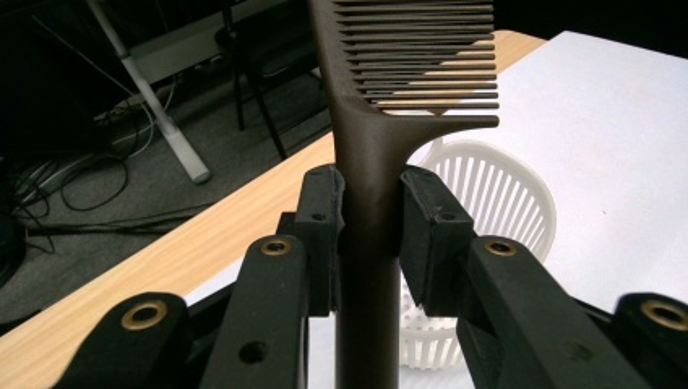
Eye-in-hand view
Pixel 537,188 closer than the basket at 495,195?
Yep.
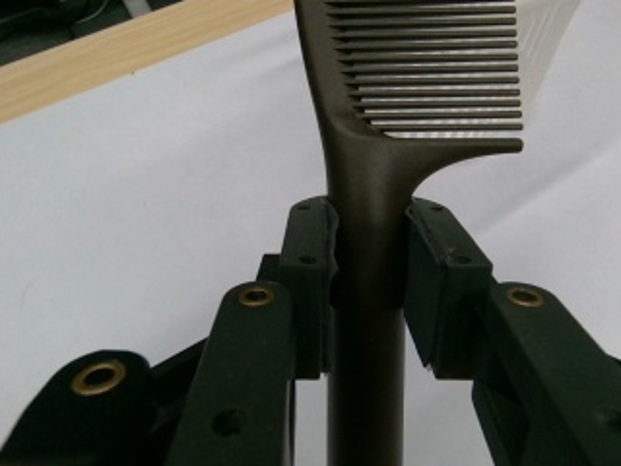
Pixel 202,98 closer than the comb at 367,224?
Nope.
